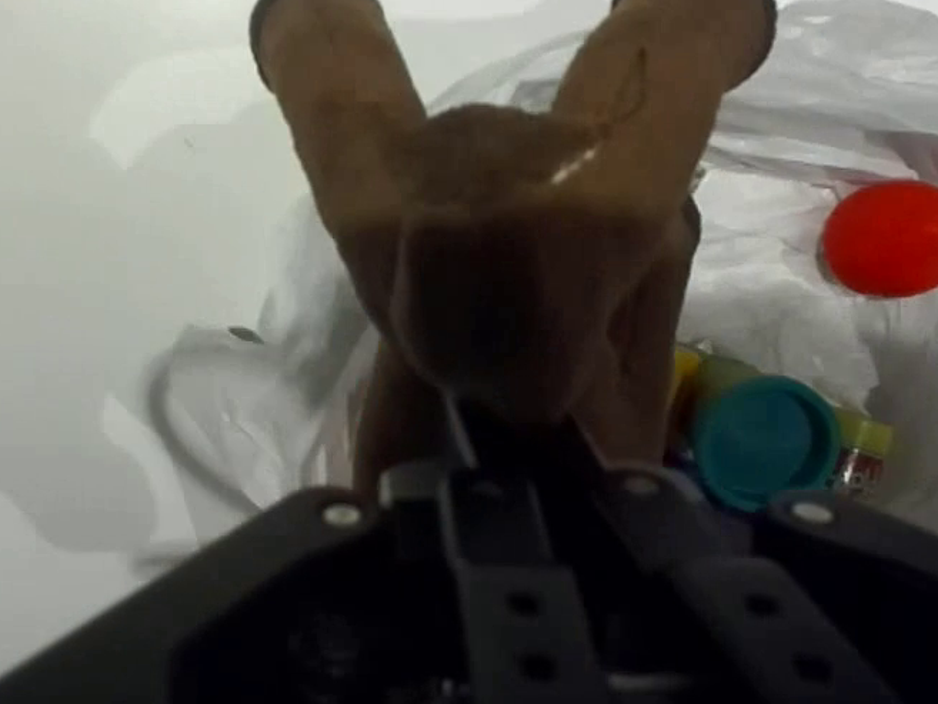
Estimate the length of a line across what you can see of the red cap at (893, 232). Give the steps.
True size ≈ 4.2 cm
Edge pixels: (893, 180), (893, 297)
Apparent size = 297 − 180 = 117 px
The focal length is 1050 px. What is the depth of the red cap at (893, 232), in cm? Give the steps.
Distance from the camera = focal length × true size / apparent size = 1050 × 4.2 / 117 = 37.7 cm
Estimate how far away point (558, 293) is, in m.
0.130
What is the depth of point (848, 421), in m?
0.393
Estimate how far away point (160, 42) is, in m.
0.399
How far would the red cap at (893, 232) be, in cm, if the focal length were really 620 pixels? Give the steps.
Distance from the camera = focal length × true size / apparent size = 620 × 4.2 / 117 = 22.3 cm
